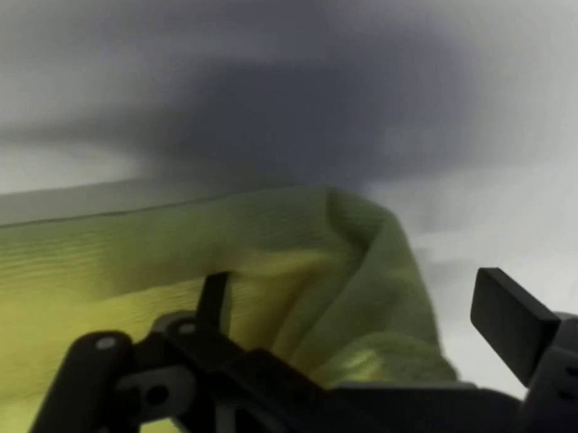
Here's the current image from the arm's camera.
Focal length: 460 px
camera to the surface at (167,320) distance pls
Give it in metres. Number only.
0.135
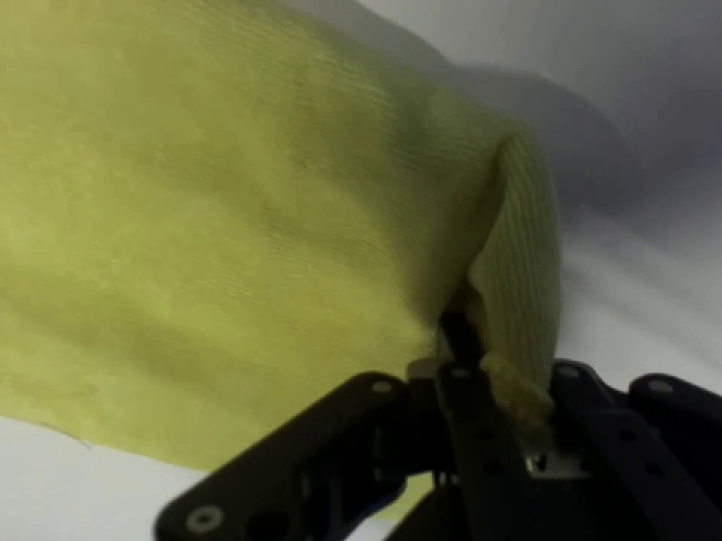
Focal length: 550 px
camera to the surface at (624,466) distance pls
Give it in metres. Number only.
0.087
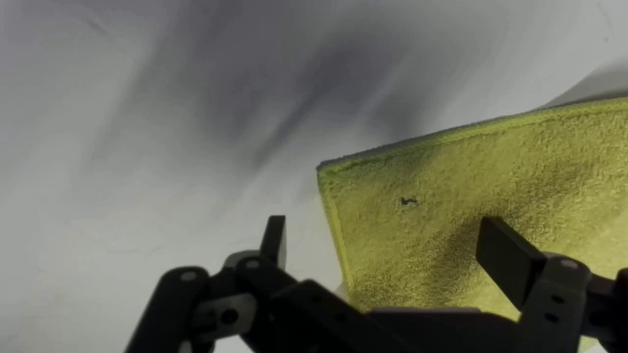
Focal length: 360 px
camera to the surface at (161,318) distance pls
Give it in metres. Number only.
0.090
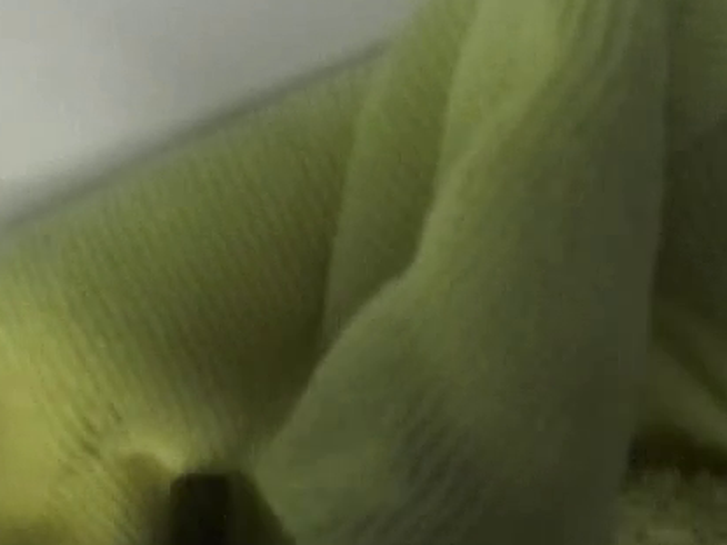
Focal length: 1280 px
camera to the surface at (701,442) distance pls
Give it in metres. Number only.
0.160
